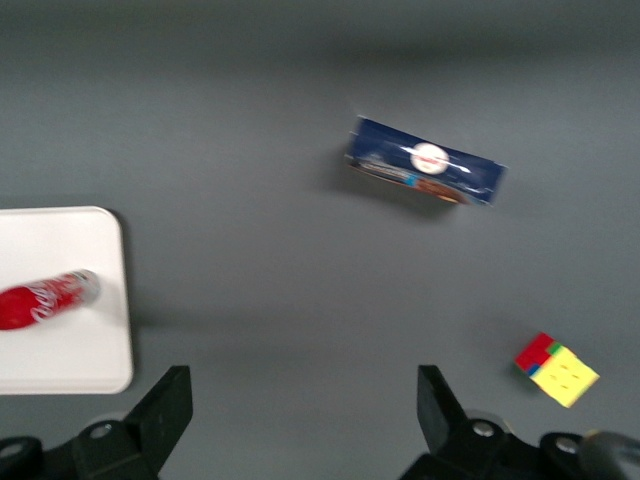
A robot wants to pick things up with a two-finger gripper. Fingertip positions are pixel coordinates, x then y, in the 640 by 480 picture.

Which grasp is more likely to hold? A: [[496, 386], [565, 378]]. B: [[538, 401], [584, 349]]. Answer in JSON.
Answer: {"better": "B", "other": "finger_hits_object"}

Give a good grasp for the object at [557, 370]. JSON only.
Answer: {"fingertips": [[517, 369], [586, 358]]}

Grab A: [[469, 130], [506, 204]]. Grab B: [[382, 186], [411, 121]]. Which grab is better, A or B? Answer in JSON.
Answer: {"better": "B", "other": "slips"}

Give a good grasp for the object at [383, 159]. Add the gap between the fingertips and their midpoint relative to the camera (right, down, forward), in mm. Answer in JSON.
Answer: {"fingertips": [[411, 187], [430, 136]], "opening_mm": 57, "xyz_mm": [103, -83, 411]}

